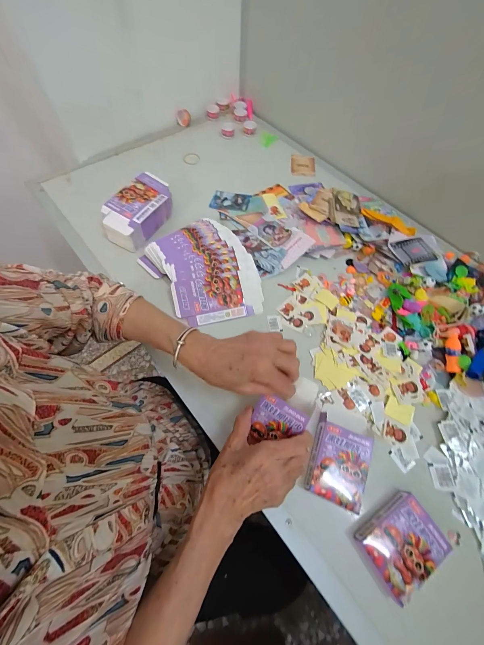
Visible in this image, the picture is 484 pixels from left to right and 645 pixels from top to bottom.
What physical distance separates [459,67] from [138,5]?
1.731 ft

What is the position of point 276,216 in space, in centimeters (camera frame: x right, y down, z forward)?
(7.4, -23.1, 54.6)

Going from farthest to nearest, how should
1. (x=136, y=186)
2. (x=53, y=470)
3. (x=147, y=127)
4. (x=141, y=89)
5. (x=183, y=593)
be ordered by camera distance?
(x=147, y=127), (x=141, y=89), (x=136, y=186), (x=183, y=593), (x=53, y=470)

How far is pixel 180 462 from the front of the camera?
361mm

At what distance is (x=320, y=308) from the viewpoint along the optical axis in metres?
0.451

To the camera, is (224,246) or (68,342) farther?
(224,246)

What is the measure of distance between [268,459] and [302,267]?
358 mm

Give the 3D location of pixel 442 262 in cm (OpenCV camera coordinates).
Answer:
(41.0, -12.3, 51.1)

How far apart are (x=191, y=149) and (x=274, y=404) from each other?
67.0 cm

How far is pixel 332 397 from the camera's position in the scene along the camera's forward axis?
0.385 meters

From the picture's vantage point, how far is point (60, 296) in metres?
0.265

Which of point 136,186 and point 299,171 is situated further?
point 299,171

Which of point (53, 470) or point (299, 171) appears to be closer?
point (53, 470)

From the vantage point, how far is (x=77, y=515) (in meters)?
0.196

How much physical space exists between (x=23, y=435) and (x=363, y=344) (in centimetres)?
43.2

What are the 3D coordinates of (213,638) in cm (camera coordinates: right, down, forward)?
(-8.2, 91.3, 72.1)

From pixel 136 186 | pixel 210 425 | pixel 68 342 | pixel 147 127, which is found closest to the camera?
pixel 68 342

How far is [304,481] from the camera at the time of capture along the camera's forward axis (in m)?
0.327

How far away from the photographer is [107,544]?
0.218m

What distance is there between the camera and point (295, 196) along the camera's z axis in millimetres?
597

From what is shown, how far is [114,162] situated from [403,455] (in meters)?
0.850

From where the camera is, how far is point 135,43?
1.569 ft

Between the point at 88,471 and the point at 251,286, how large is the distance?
1.153 feet
